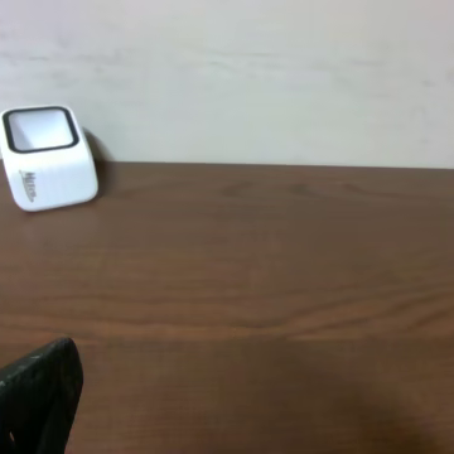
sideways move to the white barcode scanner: 10.0 inches left
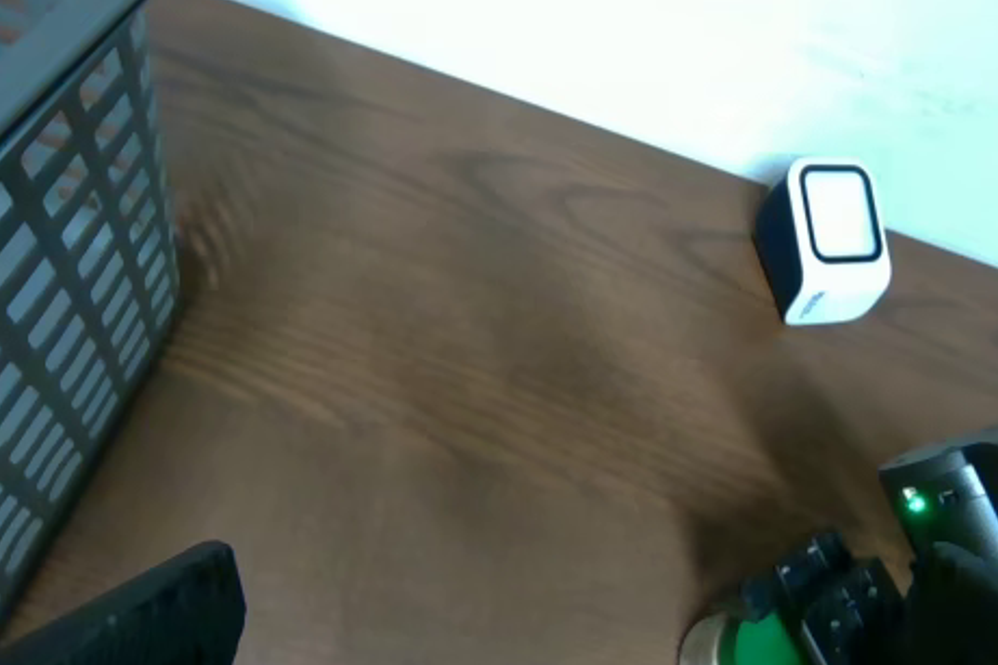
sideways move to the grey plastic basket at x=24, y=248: 7.8 inches left
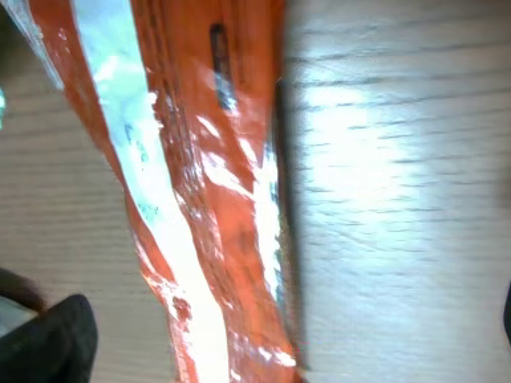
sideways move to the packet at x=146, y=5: 1.0 inches left
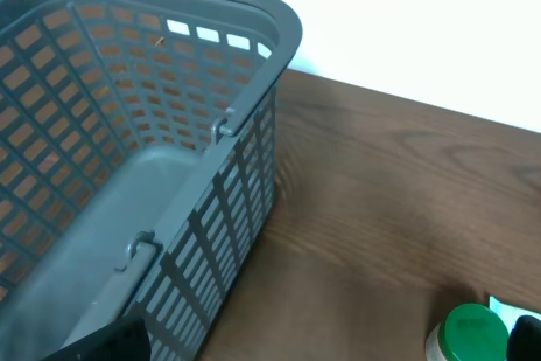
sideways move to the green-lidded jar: 5.5 inches right
